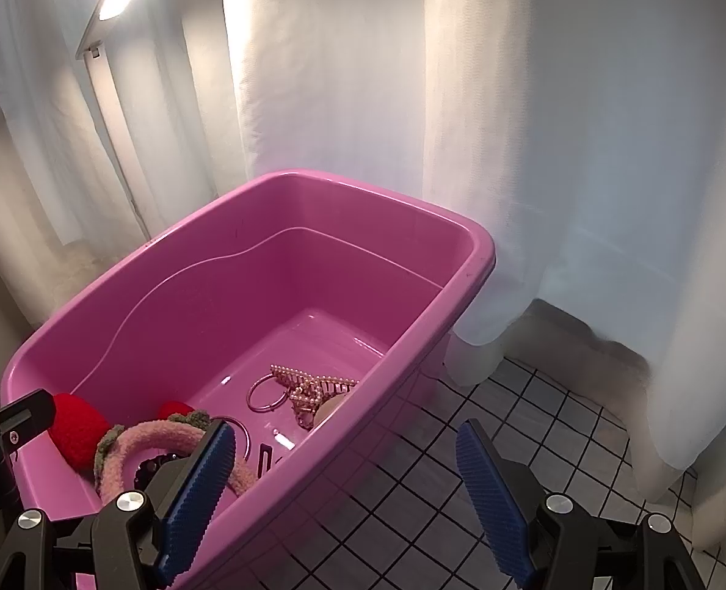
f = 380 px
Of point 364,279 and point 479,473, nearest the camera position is point 479,473.
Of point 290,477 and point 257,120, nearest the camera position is point 290,477.
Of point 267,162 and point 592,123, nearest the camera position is point 592,123.
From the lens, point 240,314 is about 39.7 cm away.
